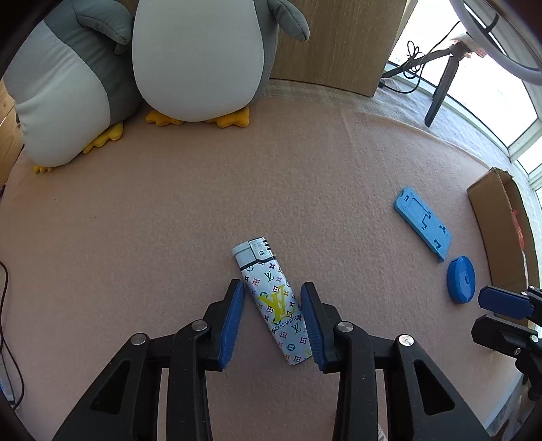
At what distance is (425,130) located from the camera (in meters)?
0.23

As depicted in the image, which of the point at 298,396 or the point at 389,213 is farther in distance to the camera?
the point at 389,213

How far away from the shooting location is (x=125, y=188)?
137 mm

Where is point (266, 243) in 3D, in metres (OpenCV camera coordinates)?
(-0.003, 0.007, 0.129)

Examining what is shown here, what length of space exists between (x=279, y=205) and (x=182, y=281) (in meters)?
0.09

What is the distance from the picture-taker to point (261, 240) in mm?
129

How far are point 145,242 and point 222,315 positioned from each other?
0.274ft

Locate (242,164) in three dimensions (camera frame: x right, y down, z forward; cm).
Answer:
(-2.4, -5.3, 15.7)

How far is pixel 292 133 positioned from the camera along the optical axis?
6.95 inches

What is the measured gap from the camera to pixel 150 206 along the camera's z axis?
135 mm

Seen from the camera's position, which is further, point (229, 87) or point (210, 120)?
point (210, 120)

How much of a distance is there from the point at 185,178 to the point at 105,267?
0.09 m

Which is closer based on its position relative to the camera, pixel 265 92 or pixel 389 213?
pixel 389 213

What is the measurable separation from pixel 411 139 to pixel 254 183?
222mm

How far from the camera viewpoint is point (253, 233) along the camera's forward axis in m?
0.14

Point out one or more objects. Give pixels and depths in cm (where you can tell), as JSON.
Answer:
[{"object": "stand", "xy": [423, 222], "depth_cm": 15.7}, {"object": "disc", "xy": [460, 280]}, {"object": "patterned white lighter", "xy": [272, 300], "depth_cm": 11.6}]

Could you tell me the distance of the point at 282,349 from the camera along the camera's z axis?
109 mm

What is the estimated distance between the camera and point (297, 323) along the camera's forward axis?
11.4 cm
